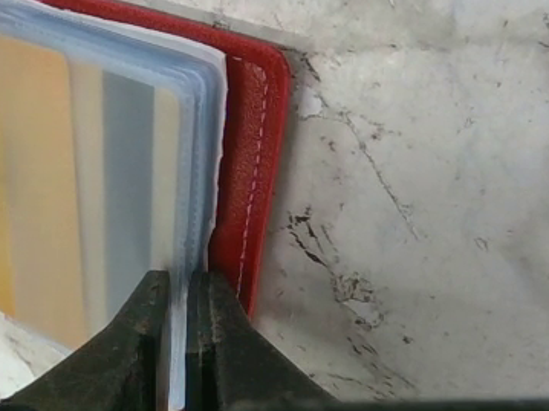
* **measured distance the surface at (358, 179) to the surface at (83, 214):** 6.4 centimetres.
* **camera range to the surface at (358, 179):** 13.0 centimetres.
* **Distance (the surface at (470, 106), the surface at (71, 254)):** 9.8 centimetres.
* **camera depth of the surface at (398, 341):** 14.1 centimetres.
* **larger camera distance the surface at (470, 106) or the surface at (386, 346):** The surface at (386, 346).
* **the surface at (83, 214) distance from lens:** 15.1 centimetres.
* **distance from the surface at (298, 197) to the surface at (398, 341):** 3.6 centimetres.
